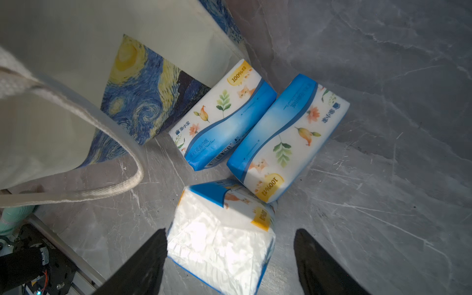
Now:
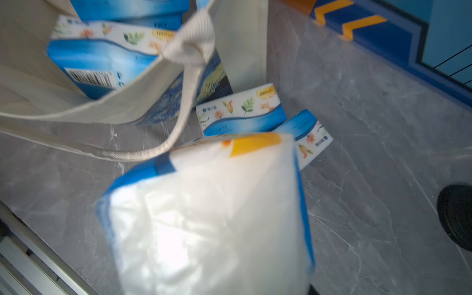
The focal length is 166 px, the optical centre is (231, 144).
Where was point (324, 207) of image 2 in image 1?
[370, 193]
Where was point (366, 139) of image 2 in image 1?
[427, 73]
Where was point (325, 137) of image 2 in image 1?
[336, 105]
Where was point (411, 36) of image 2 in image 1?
out of view
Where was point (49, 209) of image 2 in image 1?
[96, 245]
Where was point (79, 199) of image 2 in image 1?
[113, 233]
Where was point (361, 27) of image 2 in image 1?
out of view
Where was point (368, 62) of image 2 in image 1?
out of view
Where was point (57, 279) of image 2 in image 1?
out of view
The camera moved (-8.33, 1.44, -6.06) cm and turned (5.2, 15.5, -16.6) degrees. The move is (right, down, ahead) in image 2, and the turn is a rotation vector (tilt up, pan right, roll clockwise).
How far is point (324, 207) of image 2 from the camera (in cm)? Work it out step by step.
In image 1: (370, 193)
Lens distortion: small
Corrected for the turn = (370, 193) rotated by (-5.2, -15.5, 16.6) degrees = (292, 229)
Disparity in x = 292 - 324 = -32 px
Pixels from centre = 292 - 231 = 61 px
Depth = (focal length · move right - pixels from centre · move ahead) / disparity = (166 · (-8.33) - 61 · (-6.06)) / (-32) = (-1382.78 - (-369.66)) / (-32) = -1013.12 / (-32) = 31.7 cm
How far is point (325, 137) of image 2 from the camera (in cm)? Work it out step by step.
In image 1: (336, 105)
Lens distortion: small
Corrected for the turn = (336, 105) rotated by (-5.2, -15.5, 16.6) degrees = (285, 146)
Disparity in x = 285 - 325 = -40 px
Pixels from centre = 285 - 231 = 54 px
Depth = (focal length · move right - pixels from centre · move ahead) / disparity = (166 · (-8.33) - 54 · (-6.06)) / (-40) = (-1382.78 - (-327.24)) / (-40) = -1055.54 / (-40) = 26.4 cm
